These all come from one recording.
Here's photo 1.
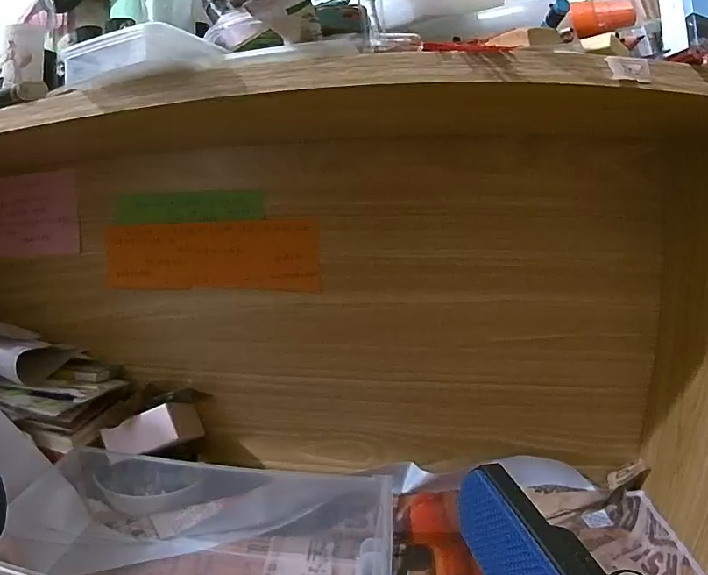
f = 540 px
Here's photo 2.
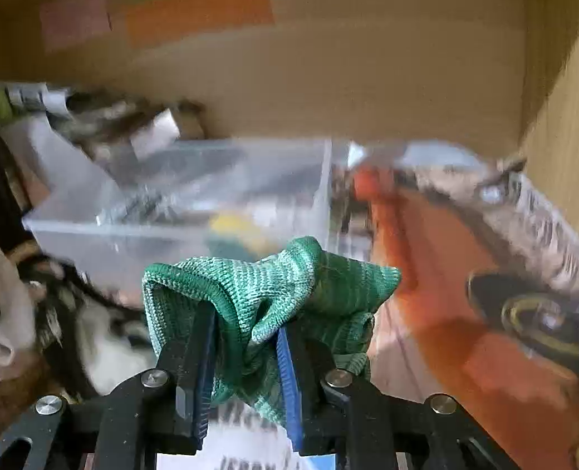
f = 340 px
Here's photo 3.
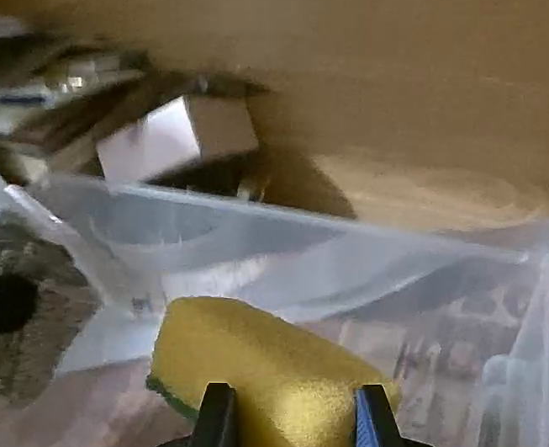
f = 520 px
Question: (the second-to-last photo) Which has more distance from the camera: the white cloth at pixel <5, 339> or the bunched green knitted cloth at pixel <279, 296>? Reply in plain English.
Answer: That would be the white cloth.

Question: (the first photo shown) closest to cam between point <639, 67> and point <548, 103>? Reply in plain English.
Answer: Point <639, 67> is closer.

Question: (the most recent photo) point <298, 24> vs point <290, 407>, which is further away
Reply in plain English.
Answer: It's point <298, 24>.

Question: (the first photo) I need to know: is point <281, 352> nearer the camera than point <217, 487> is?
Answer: No

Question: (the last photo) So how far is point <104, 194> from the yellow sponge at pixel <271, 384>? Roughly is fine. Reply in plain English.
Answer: The distance is about 19 cm.

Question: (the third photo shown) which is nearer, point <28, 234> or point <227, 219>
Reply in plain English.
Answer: It looks like point <28, 234> is nearer.

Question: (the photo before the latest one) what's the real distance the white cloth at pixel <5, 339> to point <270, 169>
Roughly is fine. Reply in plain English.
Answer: Approximately 30 cm.

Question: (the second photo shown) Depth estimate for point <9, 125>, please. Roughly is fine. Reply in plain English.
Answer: Approximately 31 cm.

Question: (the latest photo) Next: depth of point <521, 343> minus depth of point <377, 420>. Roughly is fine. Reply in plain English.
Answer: Close to 10 cm.

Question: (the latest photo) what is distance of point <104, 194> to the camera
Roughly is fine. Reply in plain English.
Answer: Maybe 27 cm.

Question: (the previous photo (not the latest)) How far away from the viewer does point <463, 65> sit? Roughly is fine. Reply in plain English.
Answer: Close to 34 cm.

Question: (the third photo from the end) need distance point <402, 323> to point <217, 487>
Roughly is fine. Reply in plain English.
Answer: 21 cm or so.

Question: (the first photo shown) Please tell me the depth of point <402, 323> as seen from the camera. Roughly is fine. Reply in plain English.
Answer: Approximately 47 cm.

